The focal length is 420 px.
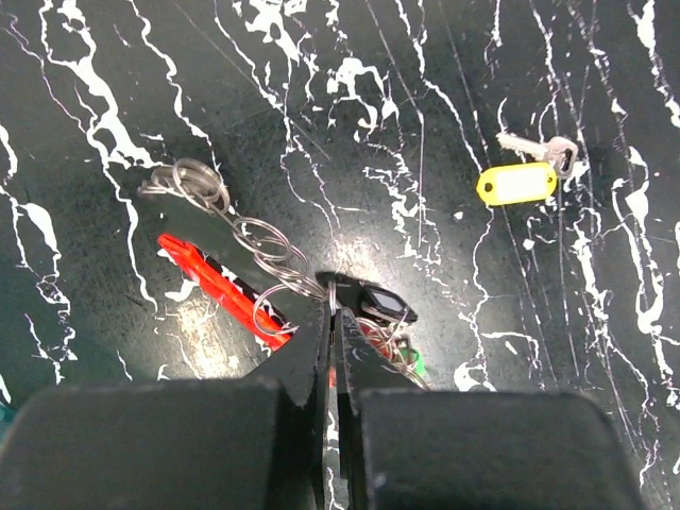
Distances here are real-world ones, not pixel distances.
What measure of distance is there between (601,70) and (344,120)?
165 mm

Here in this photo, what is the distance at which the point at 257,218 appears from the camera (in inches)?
9.00

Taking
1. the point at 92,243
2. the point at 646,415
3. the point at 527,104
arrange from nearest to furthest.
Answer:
the point at 92,243 < the point at 527,104 < the point at 646,415

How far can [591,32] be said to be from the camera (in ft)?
0.82

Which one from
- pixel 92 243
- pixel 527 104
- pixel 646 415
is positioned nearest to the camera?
pixel 92 243

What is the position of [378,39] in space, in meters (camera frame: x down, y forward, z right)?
(-0.123, 0.232, 0.021)

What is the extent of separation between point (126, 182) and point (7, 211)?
6.0cm

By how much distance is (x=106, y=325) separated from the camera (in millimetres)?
220

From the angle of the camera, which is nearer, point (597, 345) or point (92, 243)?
point (92, 243)

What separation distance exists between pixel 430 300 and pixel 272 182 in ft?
0.38

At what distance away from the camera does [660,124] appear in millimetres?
261

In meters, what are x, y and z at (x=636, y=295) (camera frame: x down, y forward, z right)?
(0.024, 0.267, 0.193)

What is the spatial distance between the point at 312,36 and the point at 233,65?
4.7 centimetres

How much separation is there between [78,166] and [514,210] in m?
0.25

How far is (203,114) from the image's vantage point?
0.22m

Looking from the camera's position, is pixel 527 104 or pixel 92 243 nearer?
pixel 92 243

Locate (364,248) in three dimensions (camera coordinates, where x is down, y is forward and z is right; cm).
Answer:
(-0.6, 23.8, 1.3)

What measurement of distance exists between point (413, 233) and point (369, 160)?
0.161 feet

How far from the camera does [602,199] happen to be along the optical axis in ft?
0.85

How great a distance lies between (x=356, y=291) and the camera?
0.771 ft

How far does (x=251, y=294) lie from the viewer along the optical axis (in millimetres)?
231

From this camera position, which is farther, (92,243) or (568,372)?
(568,372)

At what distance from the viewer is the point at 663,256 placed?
0.879ft
